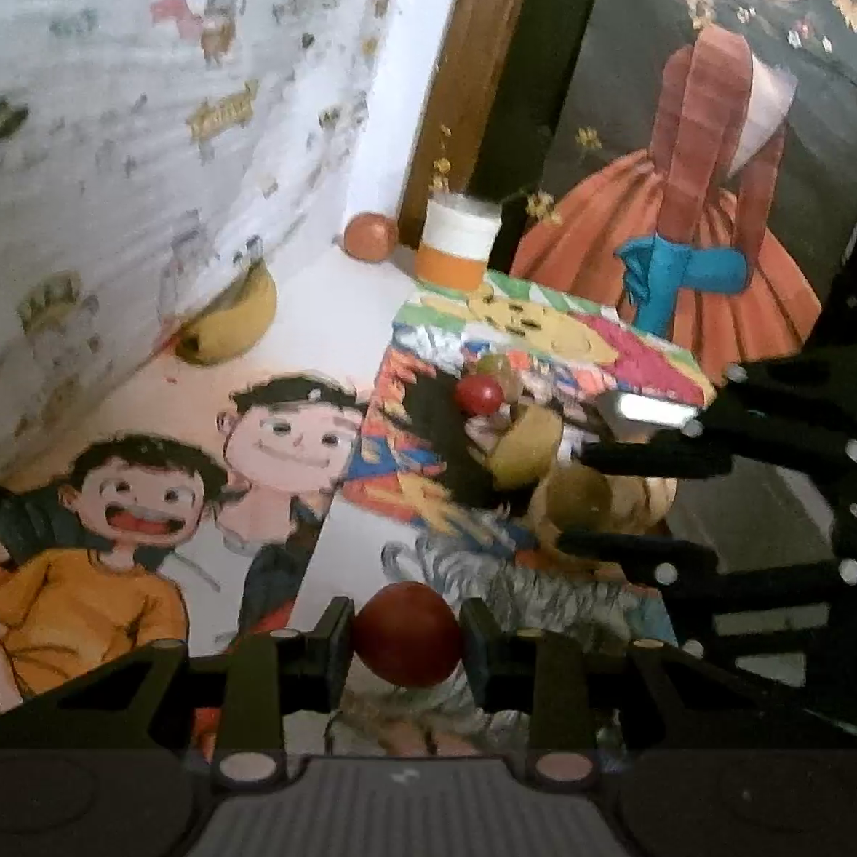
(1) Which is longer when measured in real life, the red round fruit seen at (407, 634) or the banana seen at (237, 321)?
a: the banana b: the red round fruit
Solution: a
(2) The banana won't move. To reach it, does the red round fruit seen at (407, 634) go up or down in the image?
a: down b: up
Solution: b
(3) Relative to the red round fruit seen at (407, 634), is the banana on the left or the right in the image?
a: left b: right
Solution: a
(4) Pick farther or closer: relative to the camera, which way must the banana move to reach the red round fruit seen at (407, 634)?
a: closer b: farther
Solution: a
